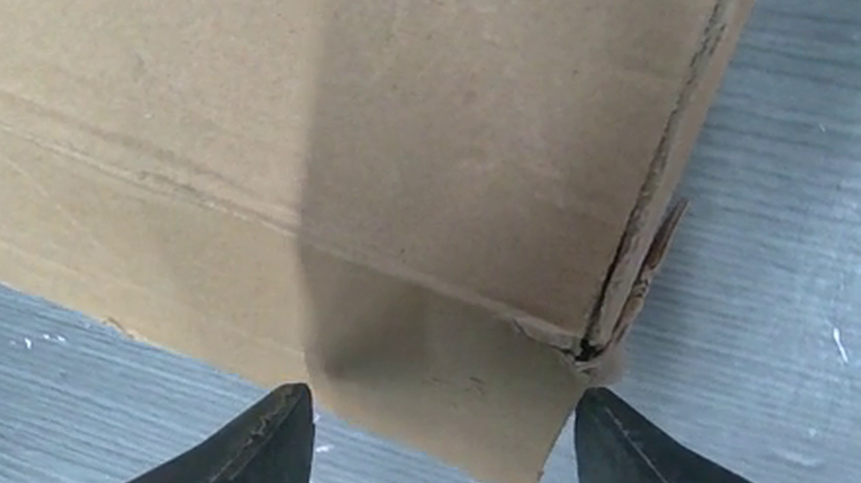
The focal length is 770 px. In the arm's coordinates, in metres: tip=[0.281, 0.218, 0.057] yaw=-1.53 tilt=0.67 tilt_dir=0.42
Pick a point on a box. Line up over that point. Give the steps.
Box: at (282, 42)
Going straight down, the gripper lands at: (436, 395)
Offset right in the image ≈ -0.023 m
Offset up in the image ≈ 0.065 m
Image right, in the arm's axes = (cos(yaw), sin(yaw)) = (cos(-1.53), sin(-1.53)) = (0.041, -0.999)
Image up, in the arm's axes = (-sin(yaw), cos(yaw)) = (0.999, 0.041)
Move = offset right × image right + offset up × image up = -0.023 × (0.041, -0.999) + 0.065 × (0.999, 0.041) = (0.064, 0.026) m
Goal = tip + move = (0.281, 0.218) + (0.064, 0.026) = (0.345, 0.244) m
Length of the move = √(0.064² + 0.026²) = 0.069 m
Lined up already (within 0.02 m)? 0.069 ≥ 0.02, so no
